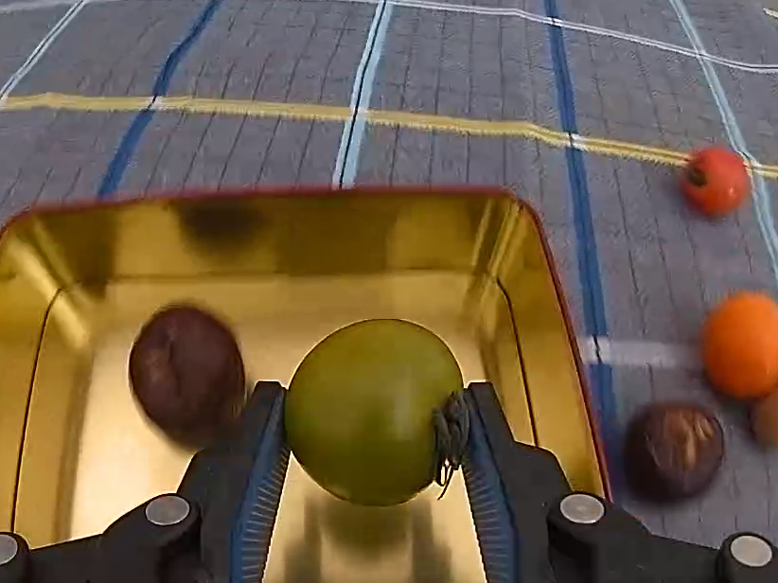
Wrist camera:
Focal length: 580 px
**Scanning the photo from the right edge inward, does the greenish fruit near (366, 391) show up earlier than the orange near (745, 340)?**
no

**Passing an item from the spot of the orange near (745, 340) to the spot of the greenish fruit near (366, 391), which image direction does it move: left or right?**
left

**Suppose a cable pulls the orange near (745, 340) and the greenish fruit near (366, 391) toward the lens at the same speed. Does the greenish fruit near (366, 391) arrive first?**
yes

**Dragging both straight at the camera, does the orange near (745, 340) reach it before the greenish fruit near (366, 391)?**
no

